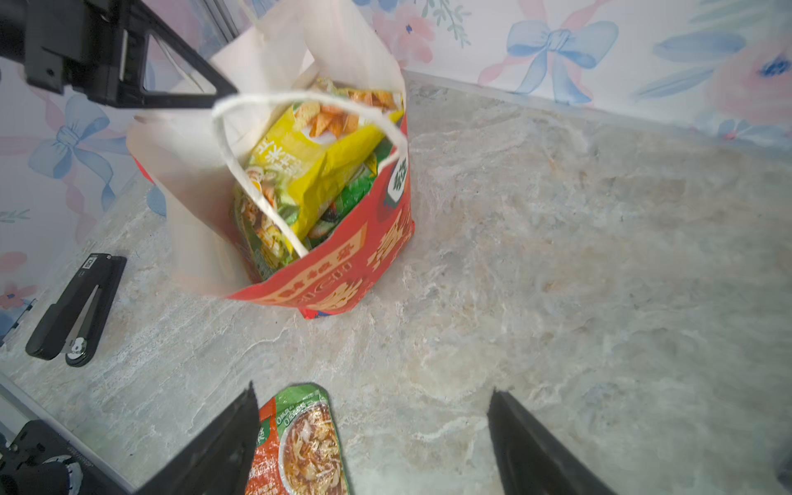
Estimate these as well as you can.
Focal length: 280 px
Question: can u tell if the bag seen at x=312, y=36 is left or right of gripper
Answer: Horizontally, the bag seen at x=312, y=36 is offset from the gripper to the left.

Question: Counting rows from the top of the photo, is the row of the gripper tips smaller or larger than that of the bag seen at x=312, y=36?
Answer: The row number is larger for the gripper tips.

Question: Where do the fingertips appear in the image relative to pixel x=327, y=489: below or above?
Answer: In the image, the fingertips are above pixel x=327, y=489.

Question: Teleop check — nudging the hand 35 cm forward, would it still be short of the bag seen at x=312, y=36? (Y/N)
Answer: N

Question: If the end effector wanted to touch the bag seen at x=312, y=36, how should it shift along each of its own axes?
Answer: Using the gripper's own axes, the move from the fingertips to the bag seen at x=312, y=36 is 5.1 cm to the left, 13.3 cm up and 23.2 cm forward.

